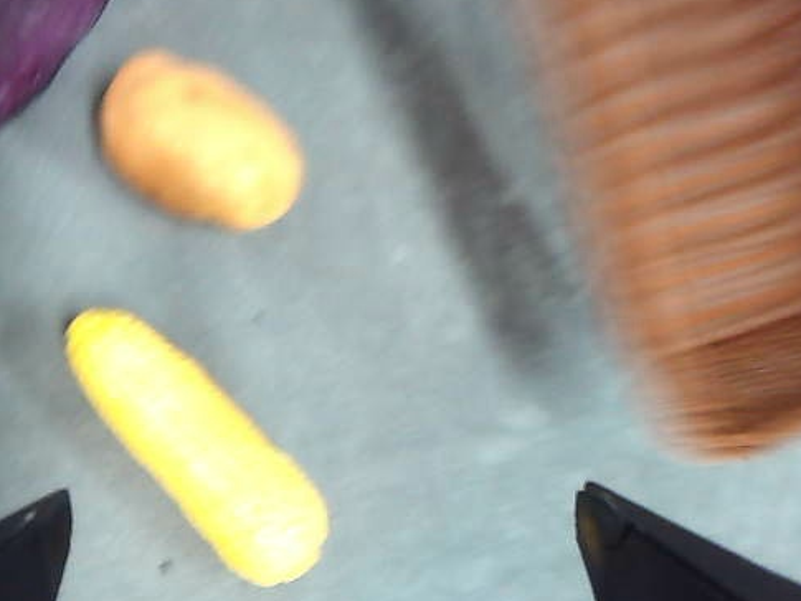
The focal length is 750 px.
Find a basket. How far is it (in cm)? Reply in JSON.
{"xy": [710, 194], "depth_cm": 37.1}
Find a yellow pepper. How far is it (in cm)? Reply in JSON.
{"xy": [200, 444], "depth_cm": 28.8}
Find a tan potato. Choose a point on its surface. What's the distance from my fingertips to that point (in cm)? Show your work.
Where the fingertips would meet: pixel (325, 511), depth ≈ 13.3 cm
Tan potato: pixel (200, 142), depth ≈ 31.4 cm
Ahead = object depth − fingertip depth = 31.4 − 13.3 = 18.1 cm
Right of the fingertips ≈ -5.2 cm
Down from the fingertips ≈ -11.8 cm
Total distance = √(ahead² + right² + down²) = √(18.1² + (-5.2)² + (-11.8)²) = 22.2 cm
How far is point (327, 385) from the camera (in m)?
0.36
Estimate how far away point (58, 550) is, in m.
0.12
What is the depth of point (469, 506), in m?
0.38
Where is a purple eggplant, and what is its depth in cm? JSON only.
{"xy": [2, 61], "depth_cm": 31.1}
